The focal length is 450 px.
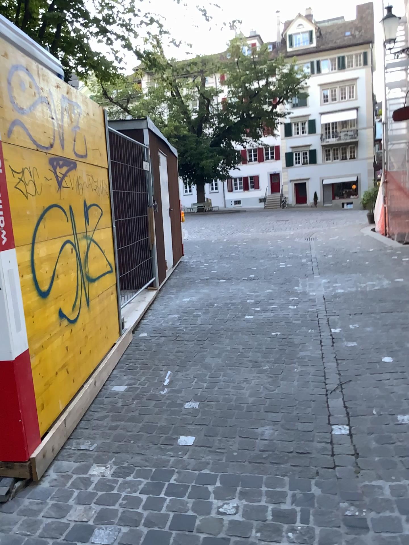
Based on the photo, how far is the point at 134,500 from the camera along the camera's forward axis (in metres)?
1.99

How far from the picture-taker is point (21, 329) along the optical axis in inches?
84.2

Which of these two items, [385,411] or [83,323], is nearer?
[385,411]

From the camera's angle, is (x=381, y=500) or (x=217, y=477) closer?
(x=381, y=500)

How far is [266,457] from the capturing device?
2352 millimetres

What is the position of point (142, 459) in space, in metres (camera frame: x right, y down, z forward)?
(-0.32, 1.01, 2.36)

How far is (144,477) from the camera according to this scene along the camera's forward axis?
219cm

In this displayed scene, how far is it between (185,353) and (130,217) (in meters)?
1.69

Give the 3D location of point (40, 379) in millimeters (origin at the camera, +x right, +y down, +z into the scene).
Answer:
(-861, 594, 2387)

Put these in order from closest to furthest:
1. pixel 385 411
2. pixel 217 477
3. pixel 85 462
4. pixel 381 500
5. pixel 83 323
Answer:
pixel 381 500
pixel 217 477
pixel 85 462
pixel 385 411
pixel 83 323

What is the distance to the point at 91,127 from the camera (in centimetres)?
344

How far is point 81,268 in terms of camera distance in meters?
3.09

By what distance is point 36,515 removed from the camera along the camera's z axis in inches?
75.4

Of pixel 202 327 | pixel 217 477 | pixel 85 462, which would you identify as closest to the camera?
pixel 217 477

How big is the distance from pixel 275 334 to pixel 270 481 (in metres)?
2.15

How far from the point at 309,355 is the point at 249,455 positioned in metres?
1.48

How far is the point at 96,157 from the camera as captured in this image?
3.52 meters

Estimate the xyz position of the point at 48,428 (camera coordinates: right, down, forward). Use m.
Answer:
(-0.82, 0.86, 2.40)

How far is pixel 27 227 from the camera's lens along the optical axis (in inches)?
90.3

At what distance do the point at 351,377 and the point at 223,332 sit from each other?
1.42 m

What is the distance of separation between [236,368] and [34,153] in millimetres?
2109

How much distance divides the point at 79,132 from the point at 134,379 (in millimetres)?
1848
